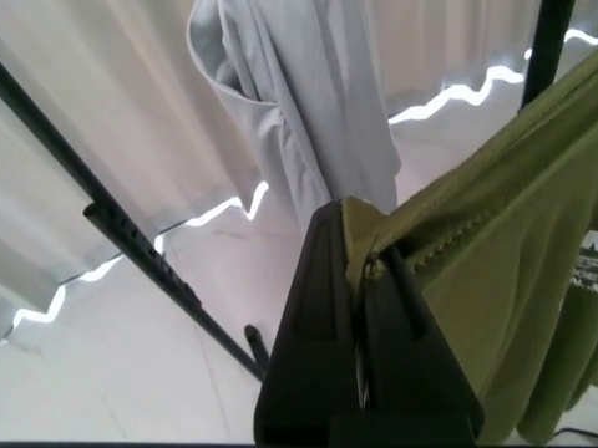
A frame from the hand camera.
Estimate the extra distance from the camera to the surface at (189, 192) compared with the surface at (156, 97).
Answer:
0.9ft
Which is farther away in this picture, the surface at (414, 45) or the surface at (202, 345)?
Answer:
the surface at (414, 45)
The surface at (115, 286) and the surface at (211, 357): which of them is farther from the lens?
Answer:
the surface at (115, 286)
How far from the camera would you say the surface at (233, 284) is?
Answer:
4.3ft
